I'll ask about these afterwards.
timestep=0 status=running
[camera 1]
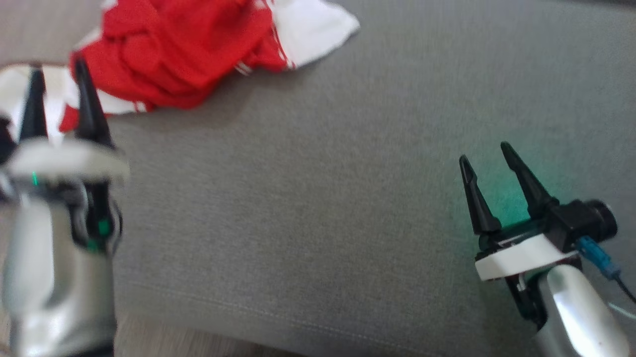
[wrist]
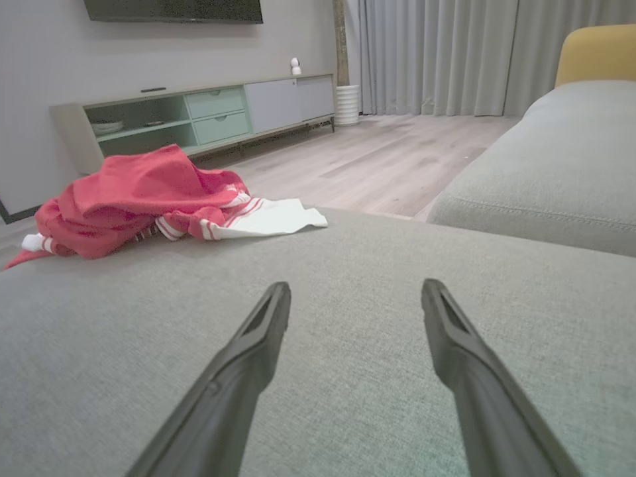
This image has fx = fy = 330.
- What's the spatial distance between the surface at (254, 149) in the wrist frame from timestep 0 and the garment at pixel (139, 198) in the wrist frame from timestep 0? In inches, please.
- 102.3 in.
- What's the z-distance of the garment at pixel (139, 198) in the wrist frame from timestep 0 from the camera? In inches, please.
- 14.5 in.
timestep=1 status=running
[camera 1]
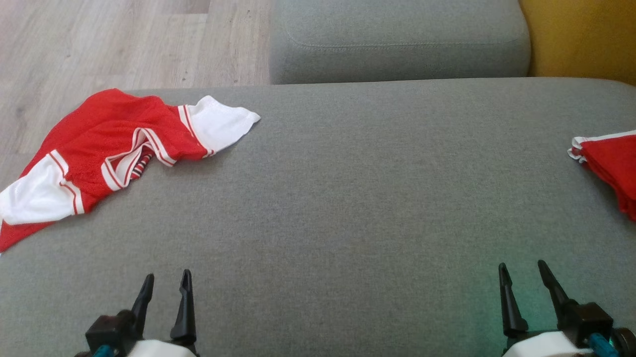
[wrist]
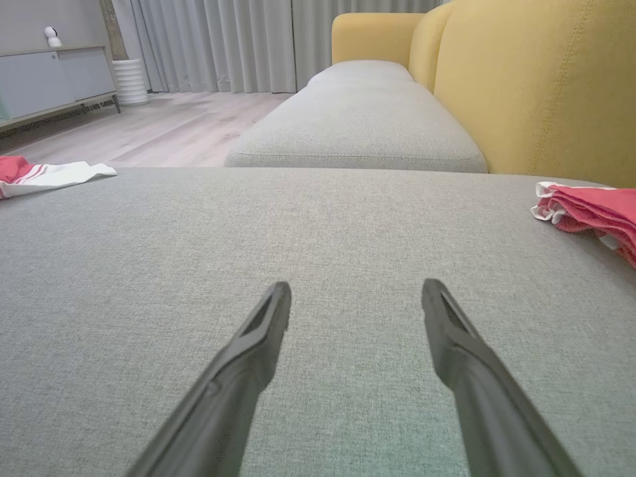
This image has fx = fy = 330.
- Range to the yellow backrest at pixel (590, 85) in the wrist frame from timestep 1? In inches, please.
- 18.5 in.
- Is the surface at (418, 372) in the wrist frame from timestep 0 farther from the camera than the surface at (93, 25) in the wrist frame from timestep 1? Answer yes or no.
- No.
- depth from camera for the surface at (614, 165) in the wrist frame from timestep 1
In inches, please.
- 20.0 in.
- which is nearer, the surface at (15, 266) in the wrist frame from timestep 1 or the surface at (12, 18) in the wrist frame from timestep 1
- The surface at (15, 266) in the wrist frame from timestep 1.
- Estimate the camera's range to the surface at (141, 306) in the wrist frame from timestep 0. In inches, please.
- 10.6 in.
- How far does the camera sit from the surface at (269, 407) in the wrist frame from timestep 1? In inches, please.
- 6.6 in.
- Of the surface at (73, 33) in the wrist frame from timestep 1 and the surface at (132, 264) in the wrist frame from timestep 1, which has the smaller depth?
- The surface at (132, 264) in the wrist frame from timestep 1.
